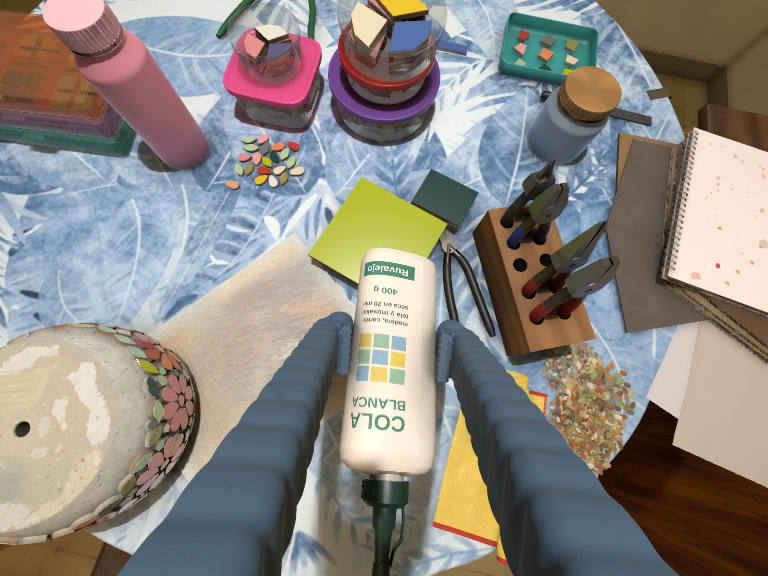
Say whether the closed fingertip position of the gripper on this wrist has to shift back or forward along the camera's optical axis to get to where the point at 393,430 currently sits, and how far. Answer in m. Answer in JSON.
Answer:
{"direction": "back", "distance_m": 0.055}

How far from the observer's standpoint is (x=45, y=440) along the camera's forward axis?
11.64 inches

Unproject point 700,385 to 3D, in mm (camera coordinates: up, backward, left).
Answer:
(-126, -447, -408)

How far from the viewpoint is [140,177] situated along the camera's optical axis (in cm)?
49.6

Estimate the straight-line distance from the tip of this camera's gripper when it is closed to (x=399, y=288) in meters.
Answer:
0.05

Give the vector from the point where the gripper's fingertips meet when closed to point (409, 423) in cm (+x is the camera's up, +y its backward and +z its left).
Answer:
(-4.9, 4.9, -1.0)

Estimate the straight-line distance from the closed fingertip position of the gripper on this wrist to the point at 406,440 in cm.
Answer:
8.0

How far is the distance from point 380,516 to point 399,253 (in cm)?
20.0

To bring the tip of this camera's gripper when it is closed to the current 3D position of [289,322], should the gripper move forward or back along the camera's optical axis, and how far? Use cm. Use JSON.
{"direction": "forward", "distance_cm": 15.0}

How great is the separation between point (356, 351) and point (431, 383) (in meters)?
0.06

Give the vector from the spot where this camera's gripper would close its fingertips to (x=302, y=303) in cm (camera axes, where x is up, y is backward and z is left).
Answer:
(2.9, -15.7, 11.6)

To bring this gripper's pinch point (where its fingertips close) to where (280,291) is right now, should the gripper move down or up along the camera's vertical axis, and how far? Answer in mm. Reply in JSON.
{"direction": "up", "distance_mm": 44}

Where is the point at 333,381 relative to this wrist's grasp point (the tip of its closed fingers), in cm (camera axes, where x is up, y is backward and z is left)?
(-6.8, -13.3, 7.2)

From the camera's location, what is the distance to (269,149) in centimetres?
51.2

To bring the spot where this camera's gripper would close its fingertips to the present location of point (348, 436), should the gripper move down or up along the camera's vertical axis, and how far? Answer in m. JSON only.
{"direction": "down", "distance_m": 0.055}

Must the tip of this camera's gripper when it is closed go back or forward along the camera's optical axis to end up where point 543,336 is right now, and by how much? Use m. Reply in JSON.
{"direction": "forward", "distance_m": 0.089}

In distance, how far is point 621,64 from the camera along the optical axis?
58.4 centimetres

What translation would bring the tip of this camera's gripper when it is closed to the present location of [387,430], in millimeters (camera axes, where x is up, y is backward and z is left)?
(-51, 56, 6)

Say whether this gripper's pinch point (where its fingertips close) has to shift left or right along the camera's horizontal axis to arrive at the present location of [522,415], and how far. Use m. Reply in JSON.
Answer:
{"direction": "right", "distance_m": 0.044}

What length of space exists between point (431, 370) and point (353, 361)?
0.06 m
